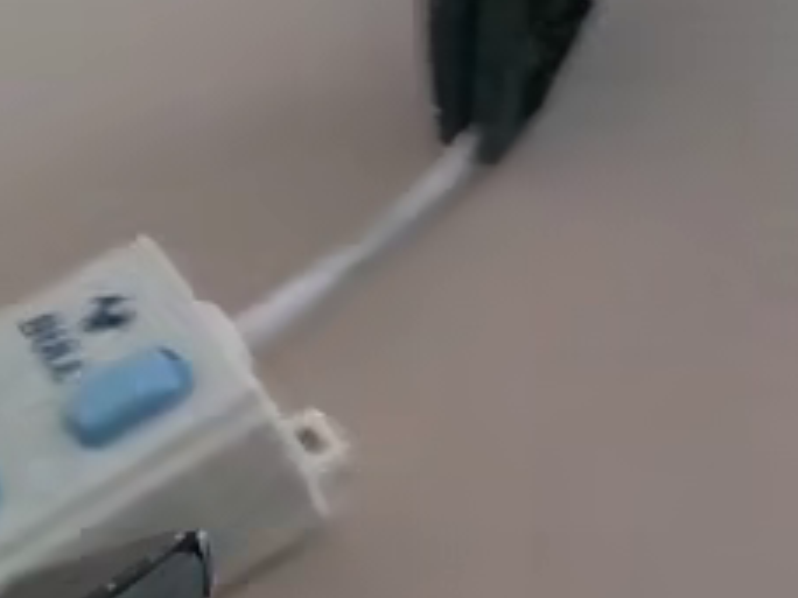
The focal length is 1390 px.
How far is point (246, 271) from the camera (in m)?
0.304
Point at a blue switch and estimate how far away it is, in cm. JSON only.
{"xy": [127, 393], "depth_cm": 23.5}
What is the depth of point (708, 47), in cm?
32.2
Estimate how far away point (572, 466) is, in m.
0.256
